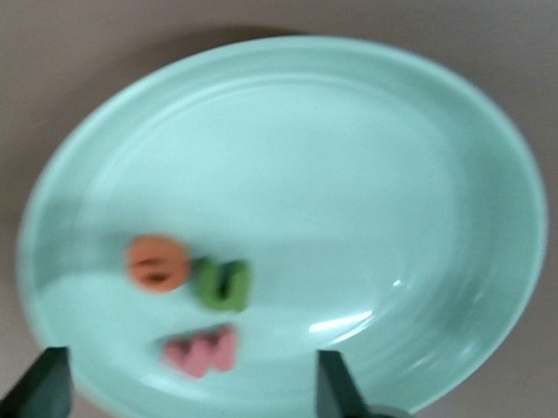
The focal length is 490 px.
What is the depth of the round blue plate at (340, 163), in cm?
17.8
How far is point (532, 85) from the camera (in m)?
0.181
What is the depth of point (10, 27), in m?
0.163
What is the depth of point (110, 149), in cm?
17.4
